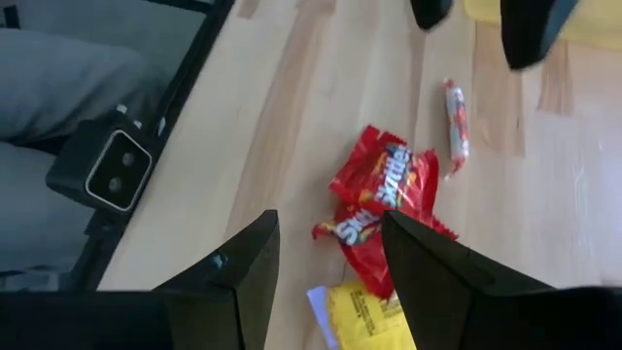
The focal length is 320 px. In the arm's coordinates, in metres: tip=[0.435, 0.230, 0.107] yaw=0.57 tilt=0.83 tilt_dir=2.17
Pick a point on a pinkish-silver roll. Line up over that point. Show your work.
Pinkish-silver roll: pixel (454, 123)
Going straight down, the gripper lands at: (331, 277)
Error right in the picture ≈ 0.098 m
Error up in the picture ≈ 0.113 m
Picture right, in the arm's axes = (cos(yaw), sin(yaw)) = (cos(0.57), sin(0.57)) = (0.842, 0.540)
Picture up, in the arm's axes = (-sin(yaw), cos(yaw)) = (-0.540, 0.842)
Move = error right × picture right + error up × picture up = 0.098 × (0.842, 0.540) + 0.113 × (-0.540, 0.842) = (0.021, 0.148) m
Target = tip + move = (0.435, 0.230) + (0.021, 0.148) = (0.456, 0.378) m
Length of the move = √(0.021² + 0.148²) = 0.149 m
Lined up to begin with (within 0.02 m)? 0.149 ≥ 0.02, so no
